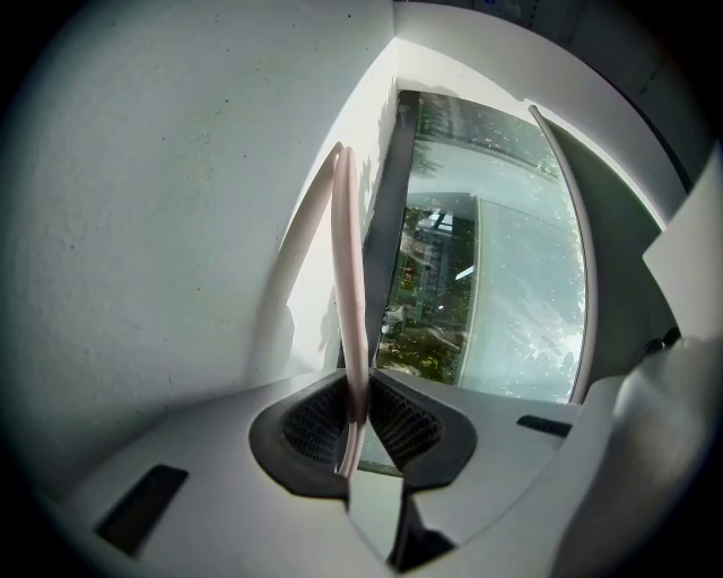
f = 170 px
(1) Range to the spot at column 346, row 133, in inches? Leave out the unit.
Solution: 4.2
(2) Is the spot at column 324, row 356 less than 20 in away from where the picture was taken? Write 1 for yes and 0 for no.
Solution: 1
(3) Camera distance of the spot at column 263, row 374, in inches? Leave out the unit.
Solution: 3.0
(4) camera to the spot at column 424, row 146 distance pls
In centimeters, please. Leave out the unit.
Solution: 52.5
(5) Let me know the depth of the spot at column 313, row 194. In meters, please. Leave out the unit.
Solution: 0.089
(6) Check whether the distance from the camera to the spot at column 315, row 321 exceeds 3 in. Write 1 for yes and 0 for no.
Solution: 1
